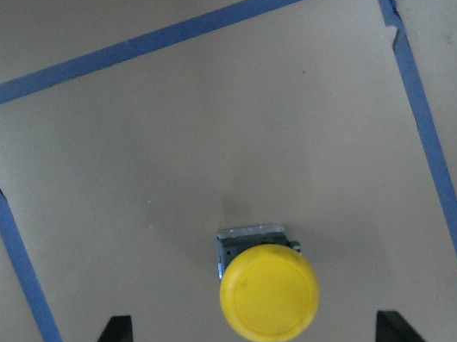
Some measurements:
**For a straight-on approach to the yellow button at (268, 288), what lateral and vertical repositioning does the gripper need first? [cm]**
Right 0.6 centimetres and up 1.8 centimetres

